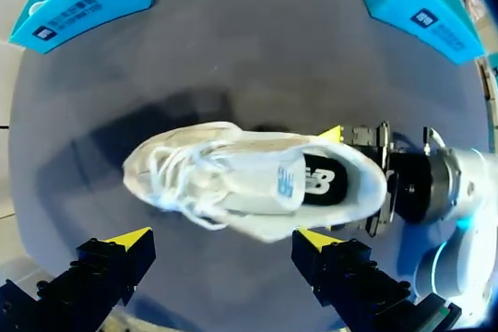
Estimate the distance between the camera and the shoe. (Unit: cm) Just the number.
16.4
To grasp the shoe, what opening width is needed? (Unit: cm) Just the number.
9.1
